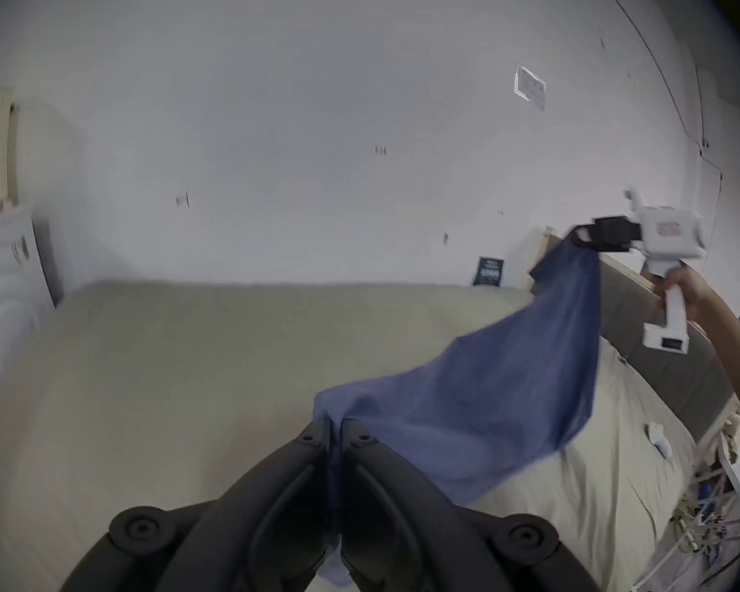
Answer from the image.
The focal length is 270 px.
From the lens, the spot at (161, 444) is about 11.6 inches away.
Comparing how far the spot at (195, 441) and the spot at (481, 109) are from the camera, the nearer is the spot at (195, 441).
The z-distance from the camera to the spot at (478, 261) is 46.0 inches.
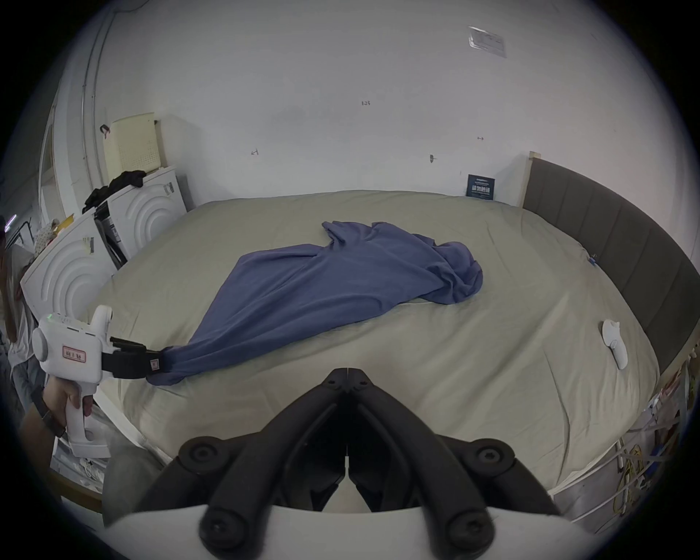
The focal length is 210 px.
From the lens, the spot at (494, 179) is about 35.2 inches away.
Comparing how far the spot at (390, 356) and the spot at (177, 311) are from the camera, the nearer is the spot at (390, 356).
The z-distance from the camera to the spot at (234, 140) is 36.2 inches.
